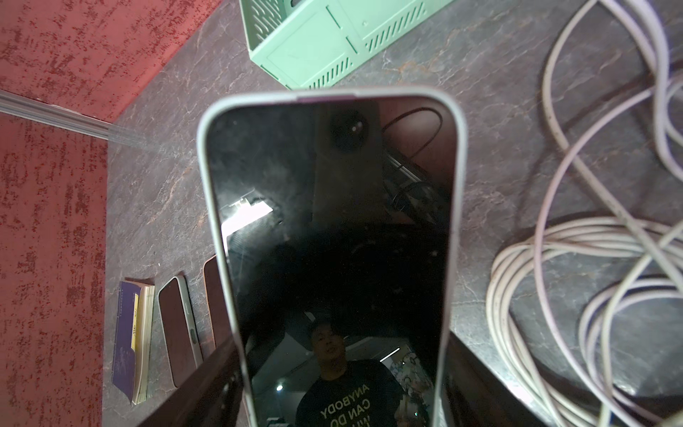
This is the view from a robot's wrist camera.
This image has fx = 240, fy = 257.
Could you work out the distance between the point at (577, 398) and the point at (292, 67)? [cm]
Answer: The distance is about 34.0 cm.
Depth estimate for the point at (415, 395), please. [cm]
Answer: About 9.4 cm.
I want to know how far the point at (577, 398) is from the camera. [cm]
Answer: The camera is 15.7 cm from the point at (577, 398).
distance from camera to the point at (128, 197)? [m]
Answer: I'd estimate 0.555 m.
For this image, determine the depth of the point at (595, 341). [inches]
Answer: It's about 5.9 in away.
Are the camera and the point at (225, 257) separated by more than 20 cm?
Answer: No
